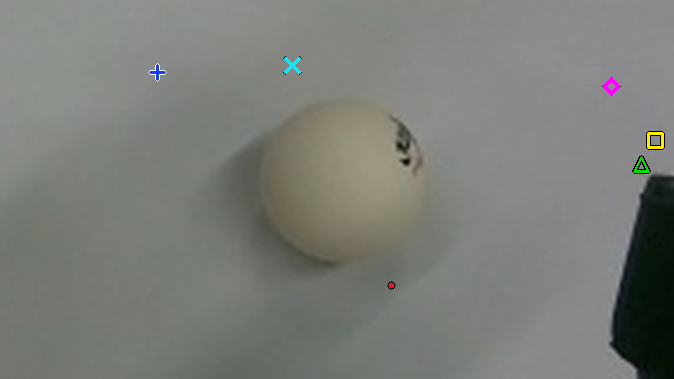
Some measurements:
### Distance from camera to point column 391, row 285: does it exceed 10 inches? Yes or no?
no

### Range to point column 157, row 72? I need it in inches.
The camera is 8.5 inches from point column 157, row 72.

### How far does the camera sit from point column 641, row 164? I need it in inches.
Its depth is about 8.7 inches.

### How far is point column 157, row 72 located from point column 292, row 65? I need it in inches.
1.6 inches

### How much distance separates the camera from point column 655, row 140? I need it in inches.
It's about 8.8 inches away.

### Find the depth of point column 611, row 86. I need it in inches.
Roughly 9.0 inches.

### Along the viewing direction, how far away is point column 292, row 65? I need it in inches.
That's 8.7 inches.

